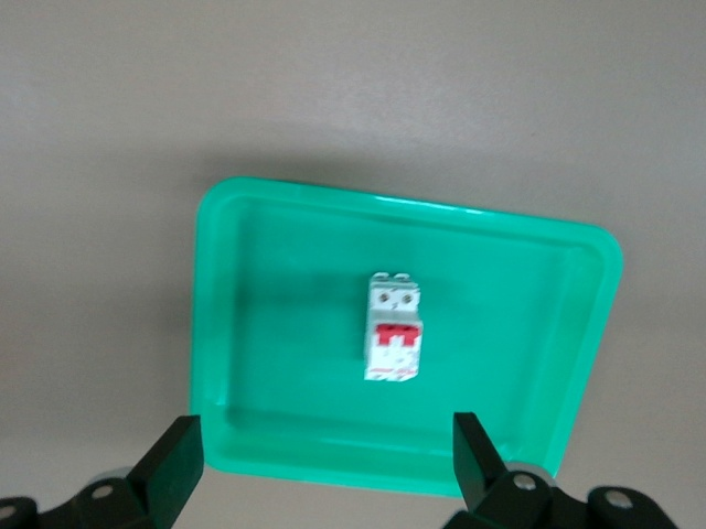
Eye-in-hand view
- From the camera's point of view, which is nearer: the spot at 211,239 or the green tray at 255,330?
a) the spot at 211,239
b) the green tray at 255,330
- a) the spot at 211,239
- depth from camera for the circuit breaker at 394,327
a) 17.1cm
b) 30.2cm
c) 9.7cm
- b) 30.2cm
- Is the spot at 420,298 nearer than 70cm to the camera or not?
a) Yes
b) No
- a) Yes
